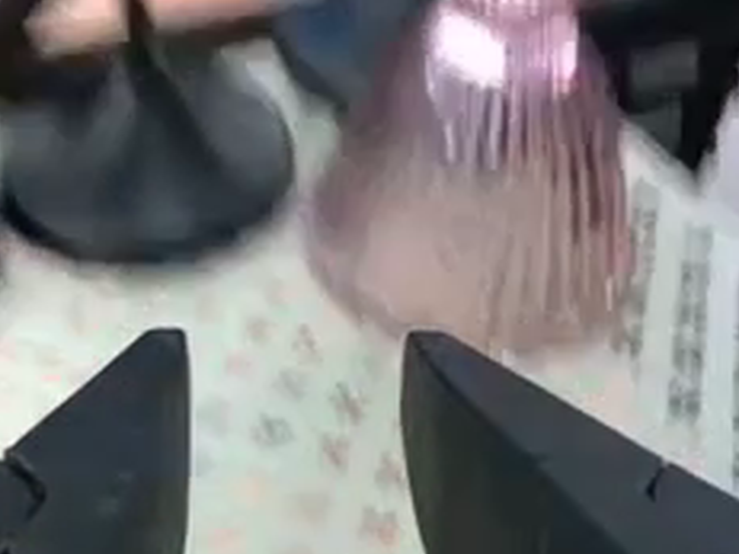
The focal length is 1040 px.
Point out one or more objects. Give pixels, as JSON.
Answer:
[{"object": "ribbed pink glass holder", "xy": [491, 88]}]

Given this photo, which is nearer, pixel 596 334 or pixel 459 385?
pixel 459 385

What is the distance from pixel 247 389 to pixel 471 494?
0.363 ft

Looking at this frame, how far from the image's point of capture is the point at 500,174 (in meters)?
0.195

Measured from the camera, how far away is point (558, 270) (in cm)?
20.2

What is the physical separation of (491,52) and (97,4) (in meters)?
0.387

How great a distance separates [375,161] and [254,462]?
0.061m

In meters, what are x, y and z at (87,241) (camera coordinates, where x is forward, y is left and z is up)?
(0.208, 0.058, 0.007)

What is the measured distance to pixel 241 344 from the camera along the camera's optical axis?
7.98 inches

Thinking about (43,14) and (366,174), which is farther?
(43,14)

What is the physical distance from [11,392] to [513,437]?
5.14 inches

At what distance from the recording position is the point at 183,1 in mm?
533

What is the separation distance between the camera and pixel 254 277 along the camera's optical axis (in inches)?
8.52

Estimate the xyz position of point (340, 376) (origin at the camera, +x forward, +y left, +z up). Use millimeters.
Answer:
(199, 6, -18)

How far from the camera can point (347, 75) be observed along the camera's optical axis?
0.252 meters

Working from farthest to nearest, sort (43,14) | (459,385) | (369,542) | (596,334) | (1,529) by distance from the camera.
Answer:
(43,14) > (596,334) > (369,542) > (459,385) > (1,529)

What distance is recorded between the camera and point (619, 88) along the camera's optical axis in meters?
0.557

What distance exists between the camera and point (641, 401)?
0.202 m
